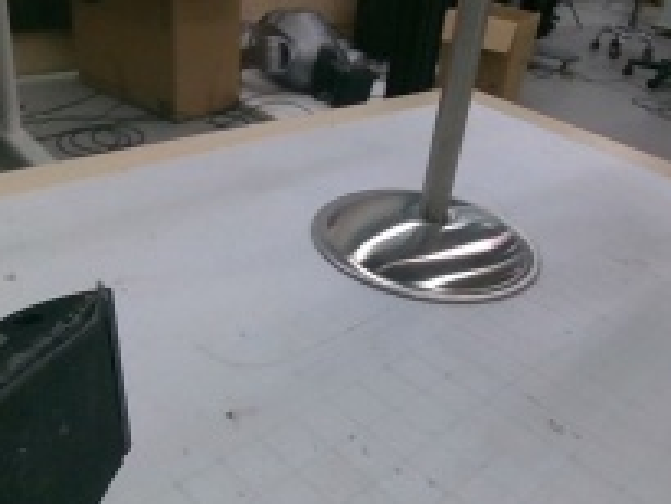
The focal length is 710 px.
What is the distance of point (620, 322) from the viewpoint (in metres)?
0.403

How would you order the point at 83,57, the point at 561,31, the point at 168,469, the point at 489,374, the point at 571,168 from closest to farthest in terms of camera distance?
the point at 168,469
the point at 489,374
the point at 571,168
the point at 83,57
the point at 561,31

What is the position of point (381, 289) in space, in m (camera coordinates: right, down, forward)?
(0.027, 0.022, 0.408)

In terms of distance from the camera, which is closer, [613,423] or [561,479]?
[561,479]

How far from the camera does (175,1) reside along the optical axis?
220.2 centimetres

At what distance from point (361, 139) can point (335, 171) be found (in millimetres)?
81

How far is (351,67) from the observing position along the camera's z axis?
8.484 ft

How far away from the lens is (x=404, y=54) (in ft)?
5.610

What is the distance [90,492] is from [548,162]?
0.601 metres

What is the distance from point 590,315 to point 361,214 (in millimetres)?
164

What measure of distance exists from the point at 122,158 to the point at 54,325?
473 mm

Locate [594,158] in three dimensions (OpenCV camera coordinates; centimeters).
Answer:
(24.1, -8.7, 65.1)

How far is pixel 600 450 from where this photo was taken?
0.308 meters

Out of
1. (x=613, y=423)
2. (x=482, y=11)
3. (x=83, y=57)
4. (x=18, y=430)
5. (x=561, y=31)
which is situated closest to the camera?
(x=18, y=430)

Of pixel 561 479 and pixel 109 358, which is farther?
pixel 561 479

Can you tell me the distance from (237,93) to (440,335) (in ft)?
7.426

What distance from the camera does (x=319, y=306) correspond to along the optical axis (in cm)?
38.7

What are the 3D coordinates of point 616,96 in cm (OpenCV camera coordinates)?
(135.9, -74.9, 337.3)

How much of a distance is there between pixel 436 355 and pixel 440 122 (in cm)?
14.4

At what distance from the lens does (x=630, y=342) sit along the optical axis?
38.8cm

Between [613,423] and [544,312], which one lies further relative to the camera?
[544,312]

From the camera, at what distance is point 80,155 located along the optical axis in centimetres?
207.5

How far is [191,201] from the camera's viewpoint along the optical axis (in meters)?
0.482
